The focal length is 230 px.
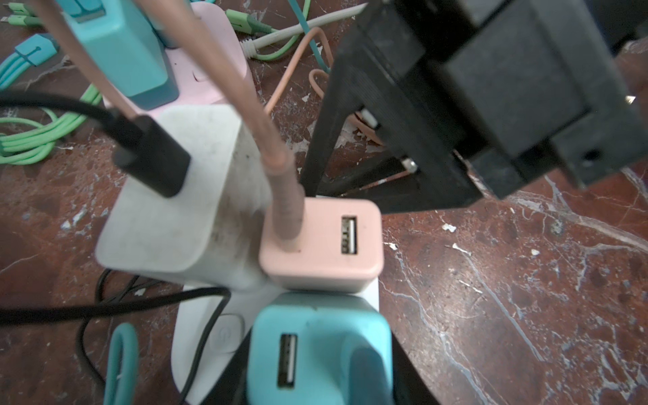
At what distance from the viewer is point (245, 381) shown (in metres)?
0.06

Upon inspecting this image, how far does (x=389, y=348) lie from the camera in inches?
2.51

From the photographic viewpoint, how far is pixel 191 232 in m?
0.06

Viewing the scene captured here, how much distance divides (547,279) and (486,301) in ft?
0.14

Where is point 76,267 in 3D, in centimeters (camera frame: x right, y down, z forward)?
(-16.0, 4.0, 14.7)

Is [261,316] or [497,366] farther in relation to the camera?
[497,366]

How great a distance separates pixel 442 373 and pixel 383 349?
0.324 ft

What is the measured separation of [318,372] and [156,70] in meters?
0.16

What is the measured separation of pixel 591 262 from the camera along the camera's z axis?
146 mm

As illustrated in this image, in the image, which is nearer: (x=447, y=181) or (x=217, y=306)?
(x=447, y=181)

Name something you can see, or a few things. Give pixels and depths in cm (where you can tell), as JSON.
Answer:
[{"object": "white plug", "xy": [183, 203], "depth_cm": 6.4}, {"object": "pink plug", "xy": [323, 245], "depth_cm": 7.1}, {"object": "teal plug", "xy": [316, 350]}, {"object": "white socket", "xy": [226, 333]}]

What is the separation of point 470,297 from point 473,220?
0.155ft

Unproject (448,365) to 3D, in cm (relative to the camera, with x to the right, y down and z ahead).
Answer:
(7.2, 8.8, 13.0)

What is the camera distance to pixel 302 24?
131 mm

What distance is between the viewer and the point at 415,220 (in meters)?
0.16

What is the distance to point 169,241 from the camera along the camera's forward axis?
6.1cm

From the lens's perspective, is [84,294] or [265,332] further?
[84,294]

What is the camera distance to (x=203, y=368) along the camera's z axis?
105 millimetres
